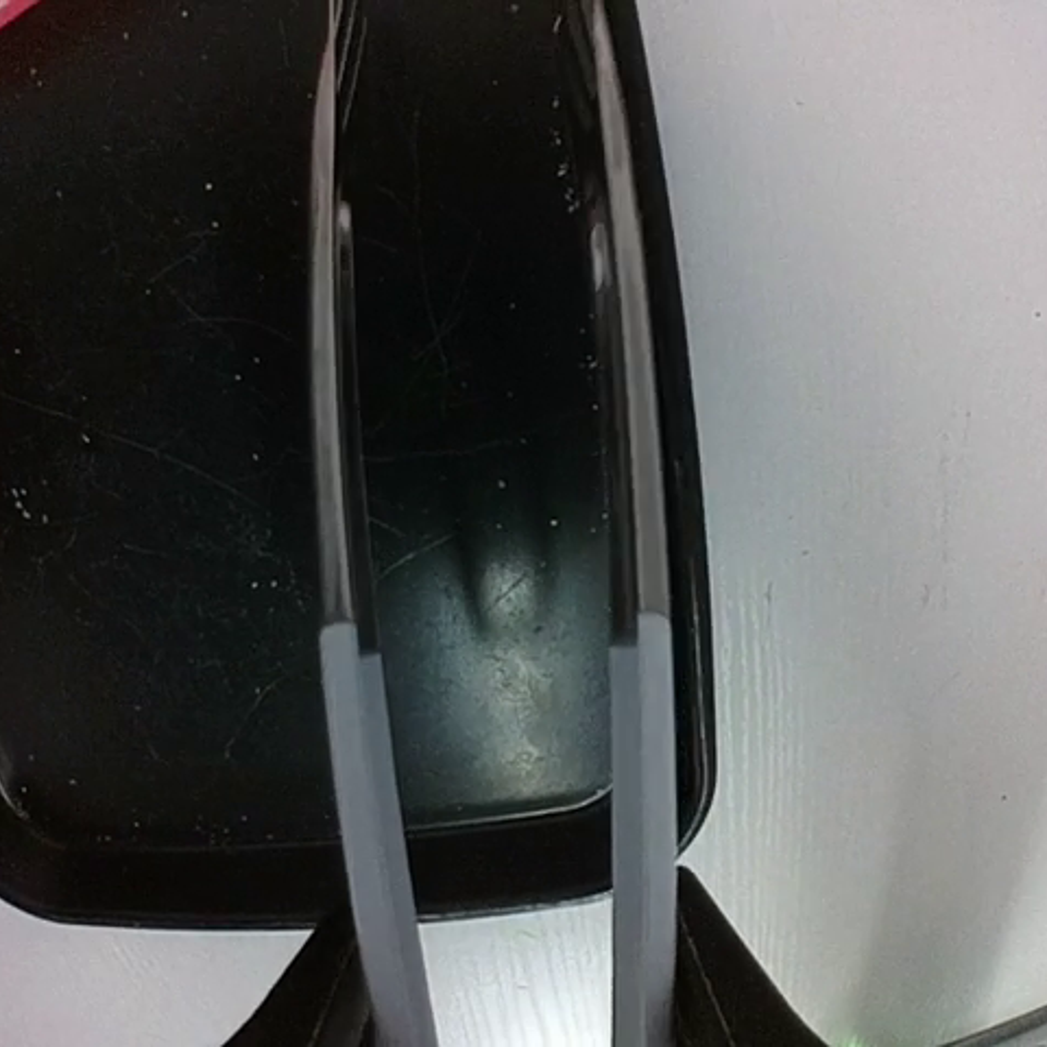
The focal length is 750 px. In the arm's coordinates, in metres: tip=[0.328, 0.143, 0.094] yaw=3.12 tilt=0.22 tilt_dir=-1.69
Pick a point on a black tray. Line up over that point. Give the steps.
Black tray: at (86, 609)
Where the gripper would land: (512, 636)
Gap right in the picture ≈ -0.119 m
Gap up in the picture ≈ 0.007 m
Picture right, in the arm's axes = (cos(yaw), sin(yaw)) = (cos(3.12), sin(3.12)) = (-1.000, 0.022)
Picture up, in the arm's axes = (-sin(yaw), cos(yaw)) = (-0.022, -1.000)
Move = gap right * picture right + gap up * picture up = -0.119 * (-1.000, 0.022) + 0.007 * (-0.022, -1.000) = (0.119, -0.010) m
New position = tip + move = (0.328, 0.143) + (0.119, -0.010) = (0.447, 0.133) m
Distance to move = sqrt(0.119^2 + (-0.010)^2) = 0.119 m
Lined up already (within 0.02 m)? 0.119 >= 0.02, so no
